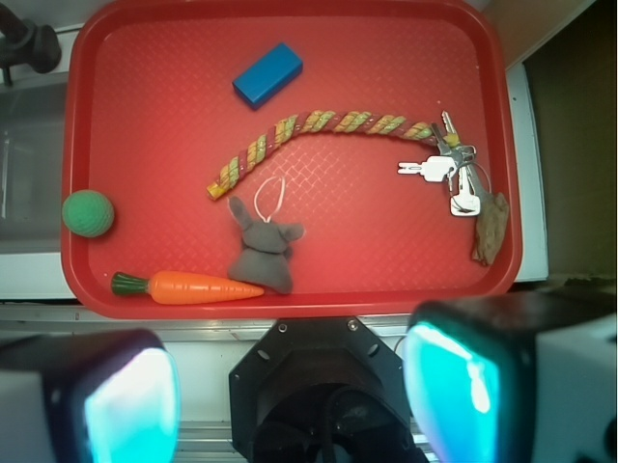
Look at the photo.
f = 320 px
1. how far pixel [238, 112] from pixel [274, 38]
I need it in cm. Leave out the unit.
8.2
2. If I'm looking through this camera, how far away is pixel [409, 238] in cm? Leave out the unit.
28.5
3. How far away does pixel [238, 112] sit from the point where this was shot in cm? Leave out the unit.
29.0
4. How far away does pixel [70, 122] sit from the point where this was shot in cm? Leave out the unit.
27.1
